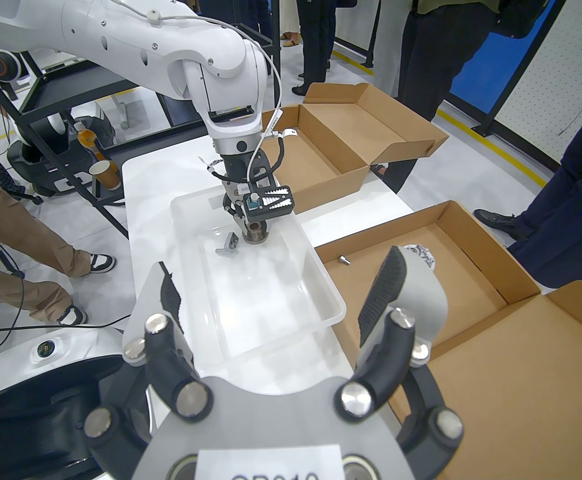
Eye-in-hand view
Report the point-to-point distance between the spot at (x=505, y=322) and the spot at (x=98, y=144). Use mm. Answer in JSON.
Answer: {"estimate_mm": 1214}
Report the point-to-point distance between the spot at (x=125, y=30) and the spot at (x=220, y=146). Use mm. Answer in JSON.
Answer: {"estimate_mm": 162}
Report the point-to-point distance between the spot at (x=300, y=86) and the spot at (x=293, y=300). Use mm. Answer in JSON.
Answer: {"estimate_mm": 2279}
Which lies at a shorter distance from the camera: the spot at (x=300, y=86) or the spot at (x=125, y=30)? Answer in JSON.
Answer: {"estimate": "spot at (x=125, y=30)"}
